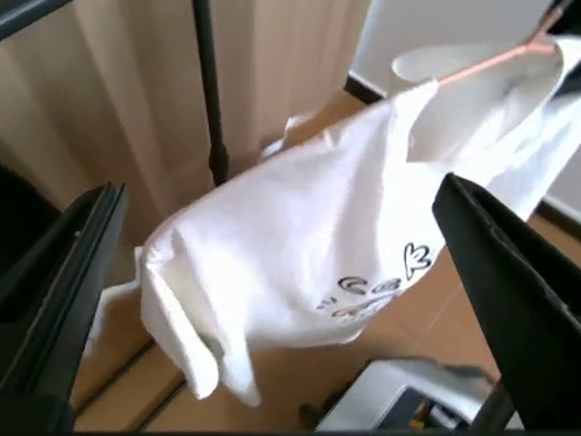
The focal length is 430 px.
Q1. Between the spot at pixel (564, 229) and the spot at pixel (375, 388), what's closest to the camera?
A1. The spot at pixel (375, 388)

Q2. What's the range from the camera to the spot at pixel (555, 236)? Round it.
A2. 1.5 m

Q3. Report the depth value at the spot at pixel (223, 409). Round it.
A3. 1.2 m

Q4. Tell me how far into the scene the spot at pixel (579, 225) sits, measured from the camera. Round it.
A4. 1.5 m

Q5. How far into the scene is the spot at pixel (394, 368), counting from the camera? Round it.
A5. 1.1 m

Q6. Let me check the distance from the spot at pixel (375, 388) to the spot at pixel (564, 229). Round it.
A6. 1.0 m

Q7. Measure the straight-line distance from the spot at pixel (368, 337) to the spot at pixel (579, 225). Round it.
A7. 0.8 m

